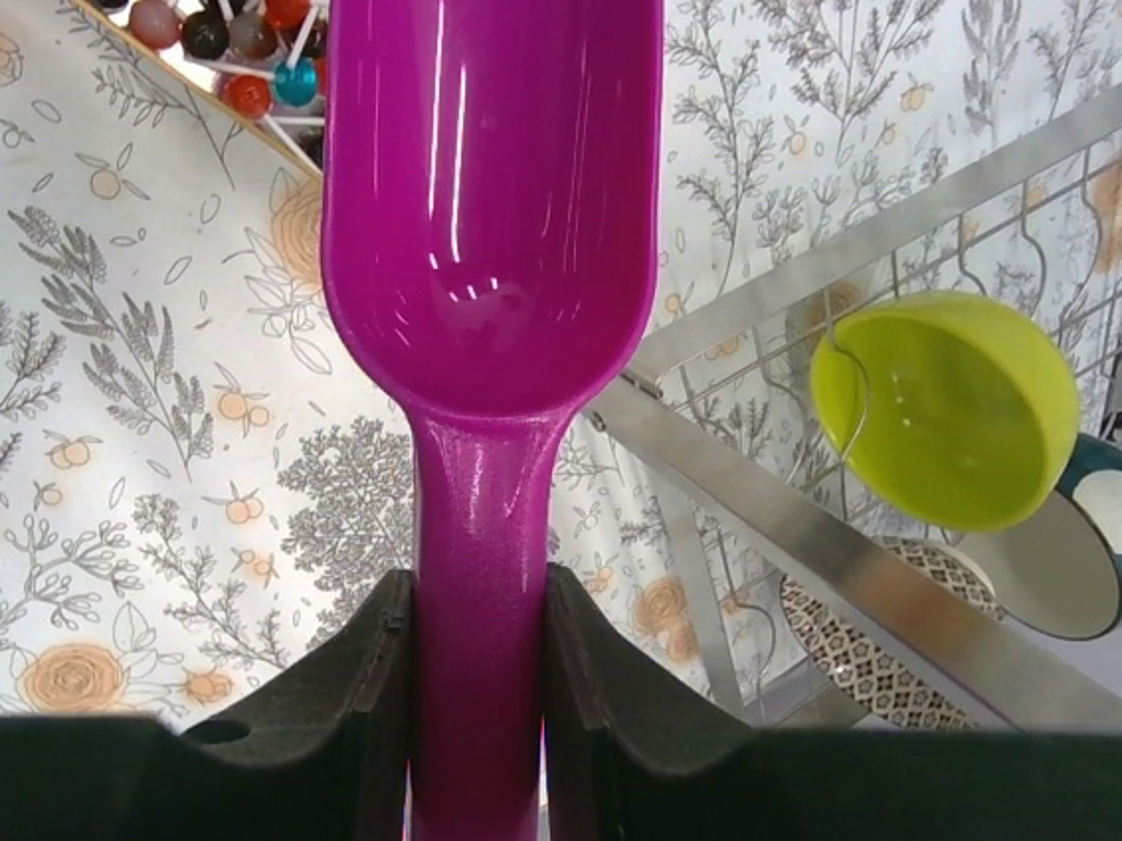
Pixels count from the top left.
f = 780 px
What's the actual width across the green bowl? Tell me briefly.
Answer:
103 mm or so.
Can you estimate how far the scoop at pixel (495, 127) is from the green bowl at pixel (966, 440)? Tell me briefly.
Answer:
Roughly 311 mm in a straight line.
Check which of the green bowl and the scoop at pixel (495, 127) is farther from the camera. Tell me briefly.
Answer:
The green bowl is more distant.
